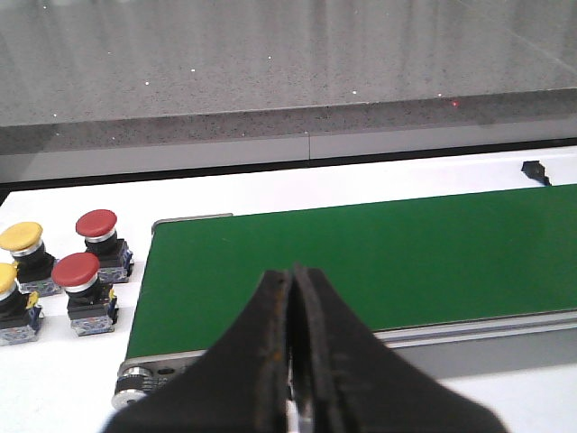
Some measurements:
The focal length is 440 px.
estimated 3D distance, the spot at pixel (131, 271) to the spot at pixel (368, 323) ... 27.1 cm
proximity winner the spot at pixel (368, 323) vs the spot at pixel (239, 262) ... the spot at pixel (368, 323)
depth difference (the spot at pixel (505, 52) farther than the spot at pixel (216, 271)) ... 31.7 cm
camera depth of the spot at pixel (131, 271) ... 47.6 cm
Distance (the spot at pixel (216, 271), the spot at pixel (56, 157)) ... 35.0 cm
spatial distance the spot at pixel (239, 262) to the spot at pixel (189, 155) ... 26.7 cm
